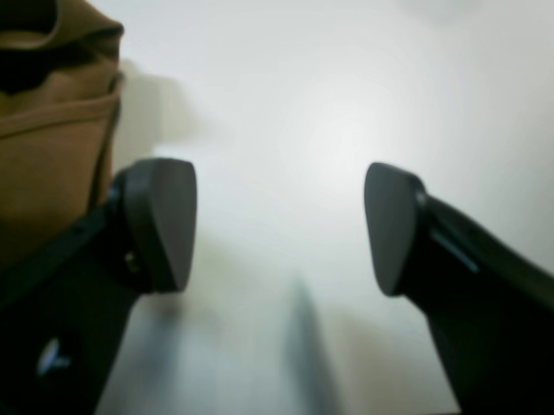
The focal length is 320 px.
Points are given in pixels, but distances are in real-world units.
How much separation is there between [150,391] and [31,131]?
0.445 ft

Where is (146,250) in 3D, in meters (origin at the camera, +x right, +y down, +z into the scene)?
(-0.032, 0.011, 0.078)

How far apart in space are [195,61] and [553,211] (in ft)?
0.795

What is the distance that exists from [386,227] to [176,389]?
0.141m

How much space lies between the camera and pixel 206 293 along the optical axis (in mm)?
173

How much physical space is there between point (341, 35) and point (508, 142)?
0.424 ft

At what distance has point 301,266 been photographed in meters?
0.178

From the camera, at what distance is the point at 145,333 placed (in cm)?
16.8

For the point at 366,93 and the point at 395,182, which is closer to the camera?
the point at 395,182

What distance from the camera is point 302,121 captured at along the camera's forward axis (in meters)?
0.200

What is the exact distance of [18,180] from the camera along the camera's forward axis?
0.129m

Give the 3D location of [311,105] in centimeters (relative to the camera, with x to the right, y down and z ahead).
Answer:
(2.2, -6.5, 20.3)

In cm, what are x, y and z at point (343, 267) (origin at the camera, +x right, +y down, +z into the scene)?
(3.7, 3.4, 17.8)

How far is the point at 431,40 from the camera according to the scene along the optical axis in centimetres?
21.5

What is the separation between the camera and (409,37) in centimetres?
21.6

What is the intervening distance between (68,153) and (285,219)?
11.1 centimetres

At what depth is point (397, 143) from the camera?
19.7 cm

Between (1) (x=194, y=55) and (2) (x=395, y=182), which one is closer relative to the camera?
(2) (x=395, y=182)

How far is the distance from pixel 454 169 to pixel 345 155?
0.222 ft

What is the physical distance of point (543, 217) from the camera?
186 mm
